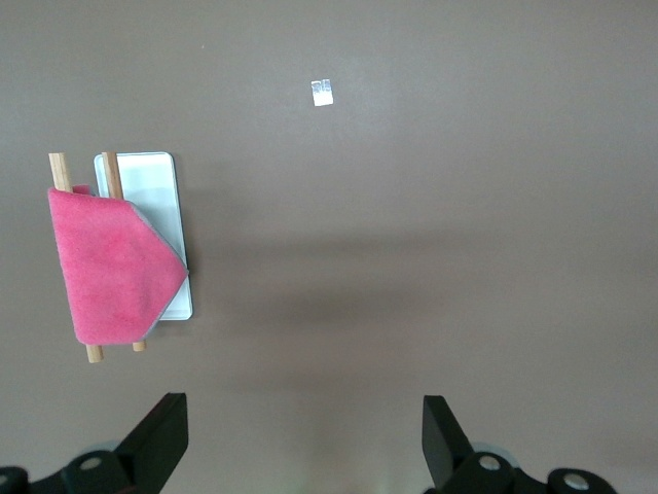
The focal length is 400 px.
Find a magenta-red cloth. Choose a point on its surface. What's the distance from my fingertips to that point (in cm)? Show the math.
Where the fingertips would meet: pixel (307, 402), depth: about 16.4 cm
Magenta-red cloth: pixel (124, 273), depth: about 46.0 cm
Forward = object depth - fingertip depth = 46.0 - 16.4 = 29.6 cm
Right of the fingertips: about -23.0 cm
Down from the fingertips: about -3.7 cm
Distance = sqrt(forward^2 + right^2 + down^2) = sqrt(29.6^2 + (-23.0)^2 + (-3.7)^2) = 37.7 cm
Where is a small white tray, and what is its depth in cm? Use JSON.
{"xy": [147, 174], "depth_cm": 53.3}
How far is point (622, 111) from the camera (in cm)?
50.4
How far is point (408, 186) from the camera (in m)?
0.53
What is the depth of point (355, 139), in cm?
52.1
